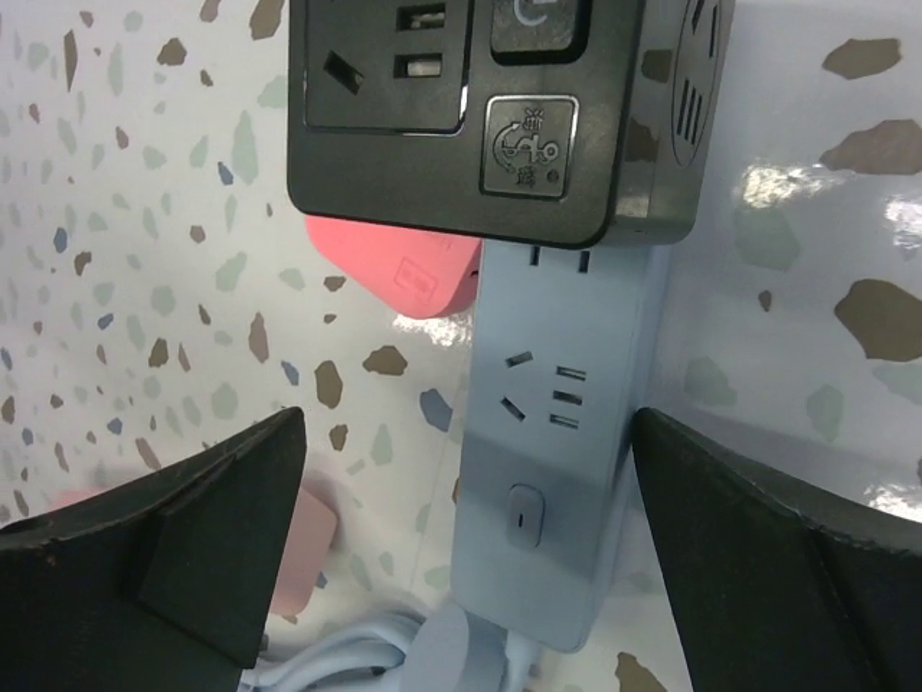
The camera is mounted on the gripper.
Q: What's the z-distance of the black cube socket at pixel (477, 100) from the camera? A rough figure will do.
A: 3 inches
Q: Figure out the distance from the fingertips to the pale blue power strip at pixel (555, 433). A rough figure will do.
A: 1 inch
